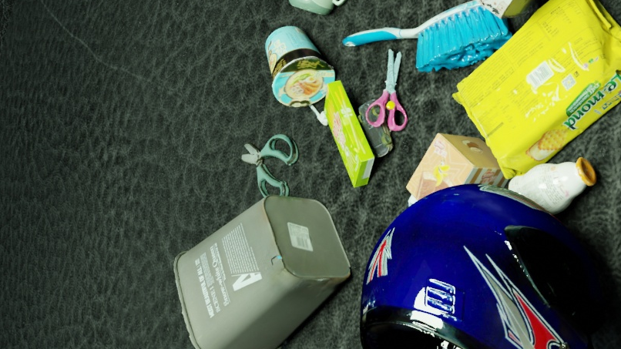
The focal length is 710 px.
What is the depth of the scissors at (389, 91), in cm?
110.9
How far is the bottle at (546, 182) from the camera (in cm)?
87.3
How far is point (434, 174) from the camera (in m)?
1.034
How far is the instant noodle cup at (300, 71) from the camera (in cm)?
124.7
